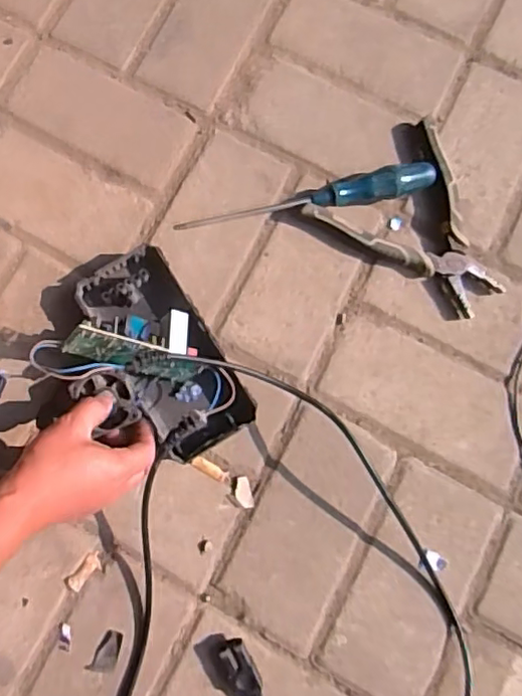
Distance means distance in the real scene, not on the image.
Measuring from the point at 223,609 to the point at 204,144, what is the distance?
16.78 inches

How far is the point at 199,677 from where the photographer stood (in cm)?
54.2

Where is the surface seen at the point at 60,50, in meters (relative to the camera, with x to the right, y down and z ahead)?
(-0.208, -0.311, 0.561)

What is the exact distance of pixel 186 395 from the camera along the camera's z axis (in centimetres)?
54.5

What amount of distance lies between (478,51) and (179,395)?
0.470 meters

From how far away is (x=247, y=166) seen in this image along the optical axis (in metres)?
0.593

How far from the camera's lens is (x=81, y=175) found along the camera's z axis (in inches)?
21.88

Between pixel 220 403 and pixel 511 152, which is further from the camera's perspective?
pixel 511 152

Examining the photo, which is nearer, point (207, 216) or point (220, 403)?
point (220, 403)

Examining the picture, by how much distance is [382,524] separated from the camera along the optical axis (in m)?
0.580

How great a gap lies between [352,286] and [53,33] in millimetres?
397

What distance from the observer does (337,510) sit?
57.6 cm

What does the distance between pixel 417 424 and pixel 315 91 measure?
33.7cm

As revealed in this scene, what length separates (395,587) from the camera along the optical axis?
581 millimetres

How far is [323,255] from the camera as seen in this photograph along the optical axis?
59.6 cm

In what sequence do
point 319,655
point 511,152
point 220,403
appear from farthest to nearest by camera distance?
point 511,152 → point 319,655 → point 220,403

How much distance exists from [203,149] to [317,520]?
35.9 cm

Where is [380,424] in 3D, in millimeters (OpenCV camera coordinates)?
(96, 62, 596)

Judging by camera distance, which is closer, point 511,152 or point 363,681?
point 363,681

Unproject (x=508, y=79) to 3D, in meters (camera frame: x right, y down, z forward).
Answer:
(0.240, -0.280, 0.661)

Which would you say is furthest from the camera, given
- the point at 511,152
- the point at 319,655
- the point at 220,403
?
the point at 511,152

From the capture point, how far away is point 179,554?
54.3cm

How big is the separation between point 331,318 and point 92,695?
384mm
